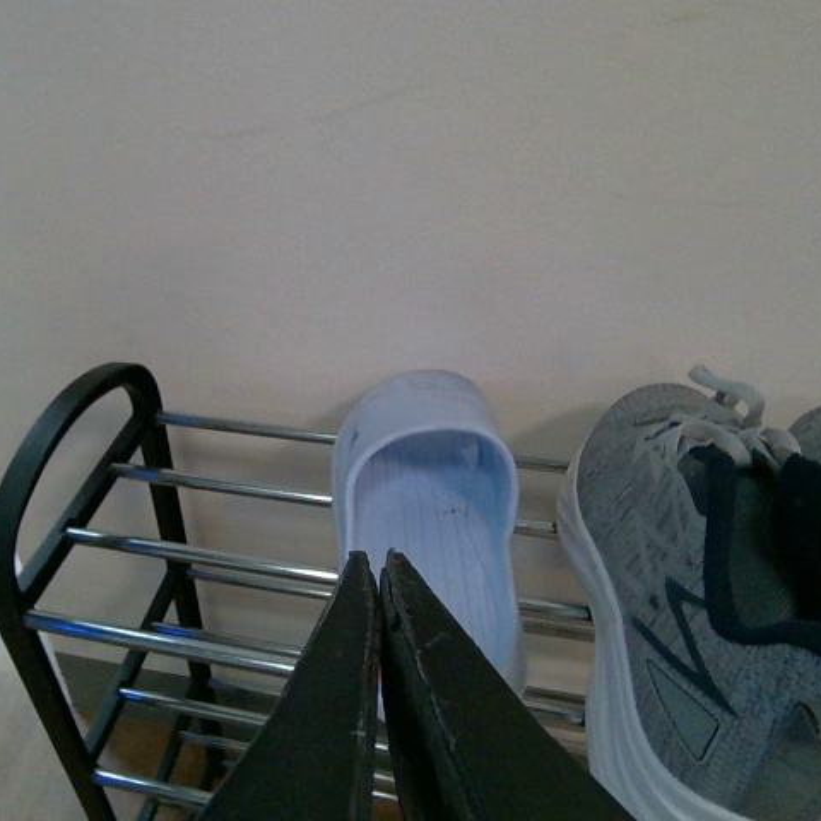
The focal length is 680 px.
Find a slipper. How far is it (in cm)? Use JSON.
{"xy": [426, 488], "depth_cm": 39.9}
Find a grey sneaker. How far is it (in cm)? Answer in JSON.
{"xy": [707, 534], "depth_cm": 24.8}
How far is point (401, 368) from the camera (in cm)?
45.5
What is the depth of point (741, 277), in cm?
38.9
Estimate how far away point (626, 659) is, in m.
0.264
